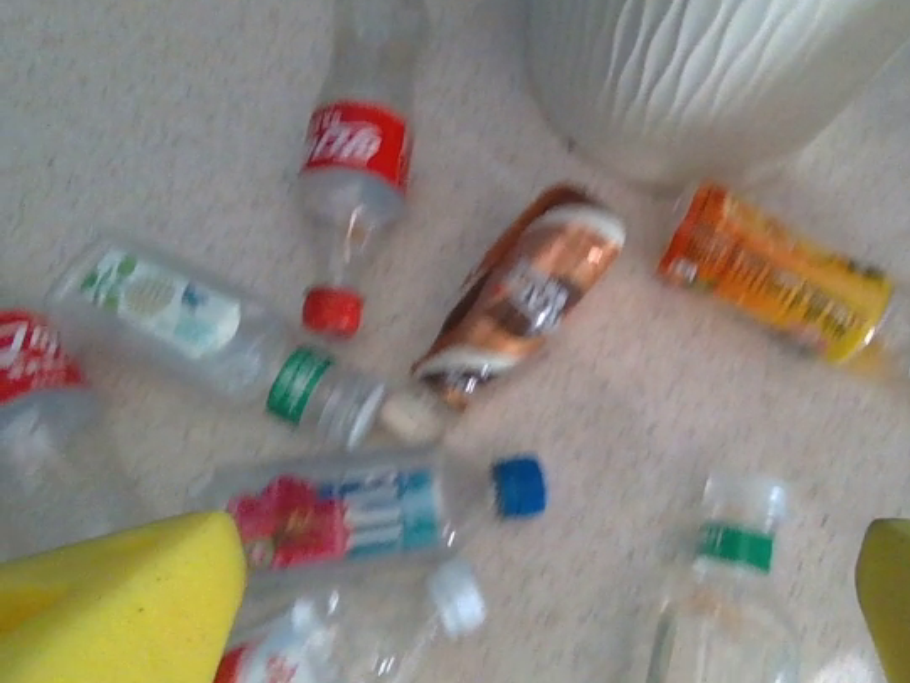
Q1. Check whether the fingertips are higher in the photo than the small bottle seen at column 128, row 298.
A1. No.

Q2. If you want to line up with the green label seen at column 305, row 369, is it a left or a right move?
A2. Left.

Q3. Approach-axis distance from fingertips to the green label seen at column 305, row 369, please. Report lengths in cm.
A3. 20.3 centimeters.

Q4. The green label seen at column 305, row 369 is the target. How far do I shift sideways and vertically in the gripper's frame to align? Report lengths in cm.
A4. Left 11.9 centimeters, then down 9.9 centimeters.

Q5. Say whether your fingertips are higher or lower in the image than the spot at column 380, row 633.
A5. Higher.

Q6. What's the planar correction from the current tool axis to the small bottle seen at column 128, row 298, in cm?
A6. Left 20.0 centimeters, then down 6.3 centimeters.

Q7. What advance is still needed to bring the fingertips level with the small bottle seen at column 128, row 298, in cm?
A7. 20.7 centimeters.

